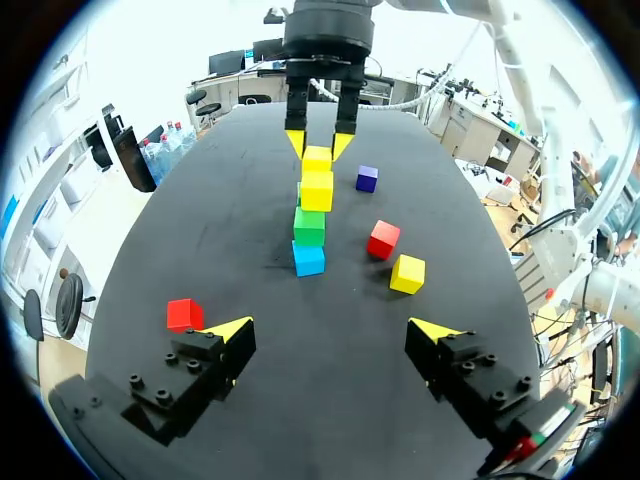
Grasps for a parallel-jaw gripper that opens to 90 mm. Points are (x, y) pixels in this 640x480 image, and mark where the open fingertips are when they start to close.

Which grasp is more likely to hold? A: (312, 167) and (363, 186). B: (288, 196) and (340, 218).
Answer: B

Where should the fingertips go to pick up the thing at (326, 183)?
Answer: [[290, 208], [341, 212]]

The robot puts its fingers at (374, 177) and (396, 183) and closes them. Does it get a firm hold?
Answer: No

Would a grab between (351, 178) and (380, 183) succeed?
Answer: Yes

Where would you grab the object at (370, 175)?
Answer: [[350, 179], [381, 186]]

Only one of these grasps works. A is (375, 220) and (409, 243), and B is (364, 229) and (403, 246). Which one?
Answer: B

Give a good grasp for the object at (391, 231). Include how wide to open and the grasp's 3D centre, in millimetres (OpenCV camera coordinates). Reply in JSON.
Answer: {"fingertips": [[362, 235], [399, 252]], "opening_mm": 52, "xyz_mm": [65, 0, 259]}

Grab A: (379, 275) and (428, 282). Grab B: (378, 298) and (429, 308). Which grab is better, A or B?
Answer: A

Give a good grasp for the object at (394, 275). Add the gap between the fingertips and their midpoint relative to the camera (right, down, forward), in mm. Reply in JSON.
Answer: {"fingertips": [[383, 272], [424, 284]], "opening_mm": 54, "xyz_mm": [87, 40, 232]}

